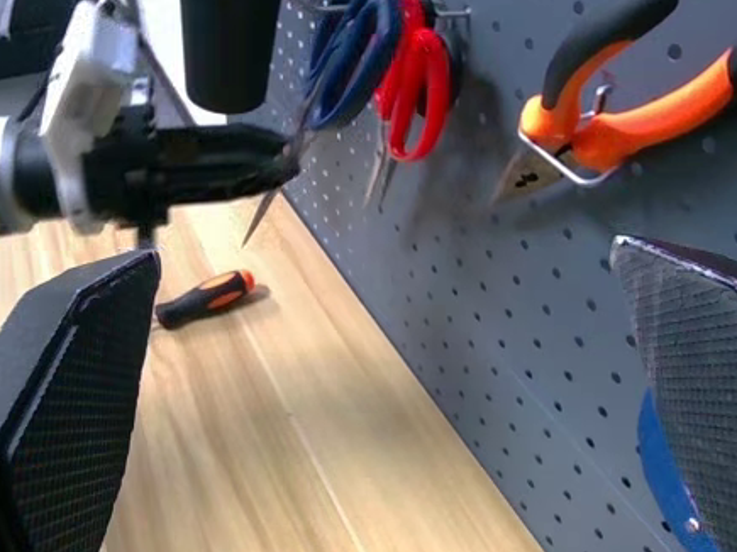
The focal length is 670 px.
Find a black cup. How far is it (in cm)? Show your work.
Position in the image: (226, 12)
Opposite edges: (182, 20), (278, 10)
Size in the image = sqrt((278 - 182)^2 + (20 - 10)^2) = 97 px
True size ≈ 6.8 cm
Distance = focal length * true size / size in the image = 670 * 6.8 / 97 = 47.0 cm
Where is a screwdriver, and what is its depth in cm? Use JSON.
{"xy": [205, 298], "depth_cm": 54.7}
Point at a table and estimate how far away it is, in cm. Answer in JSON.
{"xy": [302, 496], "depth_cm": 42.0}
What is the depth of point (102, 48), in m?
0.303
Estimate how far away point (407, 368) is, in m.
0.499
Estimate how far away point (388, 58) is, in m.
0.321
